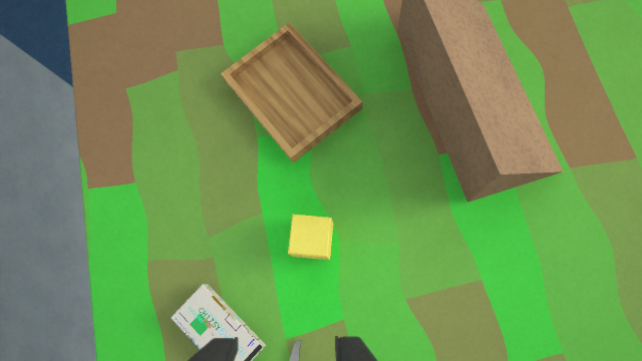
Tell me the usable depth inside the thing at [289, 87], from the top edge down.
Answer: 8 mm
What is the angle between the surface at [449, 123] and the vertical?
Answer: 0 degrees
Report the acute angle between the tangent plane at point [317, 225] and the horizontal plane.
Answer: 0 degrees
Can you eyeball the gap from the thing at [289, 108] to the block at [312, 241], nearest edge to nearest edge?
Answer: 42 mm
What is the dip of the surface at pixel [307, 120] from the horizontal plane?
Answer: 0 degrees
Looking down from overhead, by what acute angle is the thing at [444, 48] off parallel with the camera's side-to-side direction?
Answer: 73 degrees
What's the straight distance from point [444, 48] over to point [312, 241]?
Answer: 139 mm
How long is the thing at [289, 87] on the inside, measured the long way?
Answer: 75 mm
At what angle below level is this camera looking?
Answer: 75 degrees
